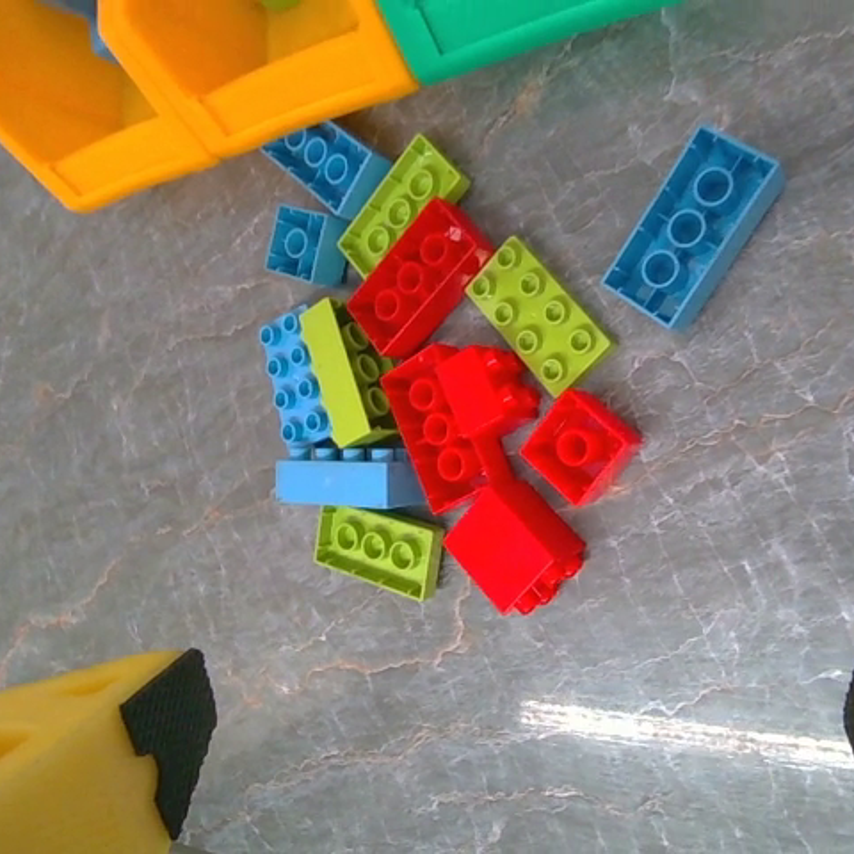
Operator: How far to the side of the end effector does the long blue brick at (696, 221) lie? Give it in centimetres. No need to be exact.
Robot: right 6
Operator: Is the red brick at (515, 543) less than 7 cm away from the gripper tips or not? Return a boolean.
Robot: False
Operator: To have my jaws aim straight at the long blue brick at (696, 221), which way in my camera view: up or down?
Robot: up
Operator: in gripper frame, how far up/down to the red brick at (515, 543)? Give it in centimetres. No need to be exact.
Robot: down 8
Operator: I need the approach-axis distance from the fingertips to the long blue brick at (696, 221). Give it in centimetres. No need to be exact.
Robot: 18
